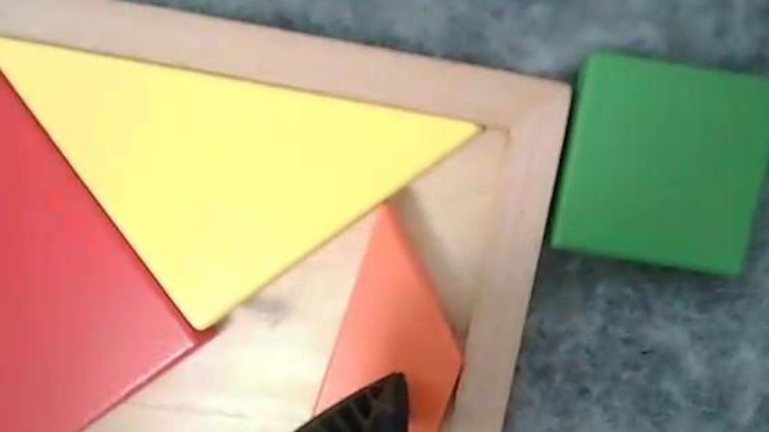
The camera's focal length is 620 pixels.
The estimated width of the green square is 4 cm.
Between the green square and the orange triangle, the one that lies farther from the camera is the orange triangle.
